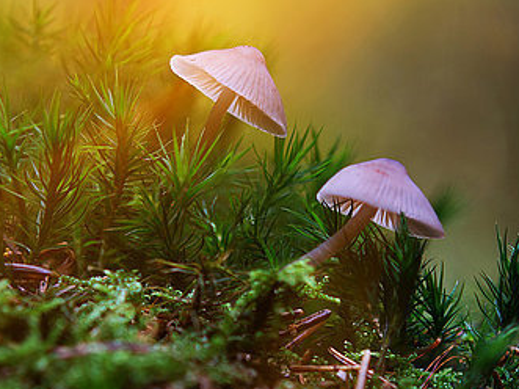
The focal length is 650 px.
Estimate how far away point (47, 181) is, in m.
0.114
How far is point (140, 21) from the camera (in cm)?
14.9
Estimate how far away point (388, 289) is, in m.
0.112
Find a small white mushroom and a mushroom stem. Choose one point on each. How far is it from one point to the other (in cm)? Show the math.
Small white mushroom: at (375, 204), depth ≈ 11.5 cm
Mushroom stem: at (341, 236), depth ≈ 11.8 cm
Difference across the image ≈ 0.8 cm
Depth difference = 11.8 − 11.5 = 0.3 cm
Straight-line distance = √(difference across the image² + depth difference²) = √(0.8² + 0.3²) = 0.9 cm
